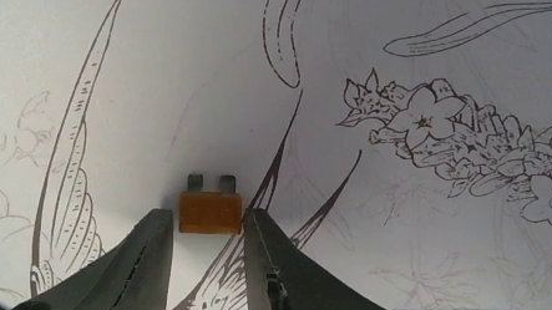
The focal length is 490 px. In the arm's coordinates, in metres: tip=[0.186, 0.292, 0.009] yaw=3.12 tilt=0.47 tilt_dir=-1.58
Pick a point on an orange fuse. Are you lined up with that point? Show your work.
Orange fuse: pixel (213, 213)
Spot straight below the gripper: (194, 220)
Error right in the image ≈ 0.006 m
Error up in the image ≈ 0.003 m
Image right, in the arm's axes = (cos(yaw), sin(yaw)) = (cos(3.12), sin(3.12)) = (-1.000, 0.022)
Image up, in the arm's axes = (-sin(yaw), cos(yaw)) = (-0.022, -1.000)
Move = error right × image right + error up × image up = 0.006 × (-1.000, 0.022) + 0.003 × (-0.022, -1.000) = (-0.006, -0.003) m
New position = tip + move = (0.186, 0.292) + (-0.006, -0.003) = (0.180, 0.289) m
Length of the move = √((-0.006)² + (-0.003)²) = 0.007 m
Lined up (within 0.02 m)? 0.007 < 0.02, so yes
